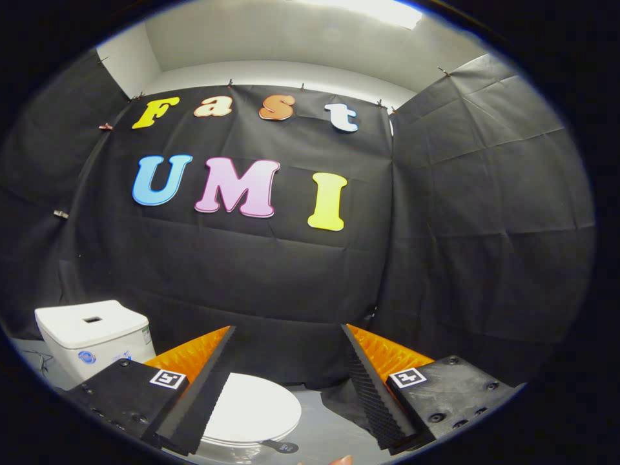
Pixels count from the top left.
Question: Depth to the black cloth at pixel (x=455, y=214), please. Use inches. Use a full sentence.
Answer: The estimated depth of the black cloth at pixel (x=455, y=214) from the camera is 25.8in.

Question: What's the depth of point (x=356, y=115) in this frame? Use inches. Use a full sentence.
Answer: Relative to the camera, point (x=356, y=115) sits at a depth of 43.3in.

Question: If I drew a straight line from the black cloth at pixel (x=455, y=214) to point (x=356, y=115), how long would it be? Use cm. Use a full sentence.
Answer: Between the black cloth at pixel (x=455, y=214) and point (x=356, y=115), the distance is 92.0cm.

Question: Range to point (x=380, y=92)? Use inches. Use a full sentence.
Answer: Relative to the camera, point (x=380, y=92) sits at a depth of 48.4in.

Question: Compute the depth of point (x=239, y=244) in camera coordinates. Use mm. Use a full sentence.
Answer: Measured from the camera, point (x=239, y=244) is 878mm away.

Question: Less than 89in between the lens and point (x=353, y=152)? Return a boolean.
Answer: True

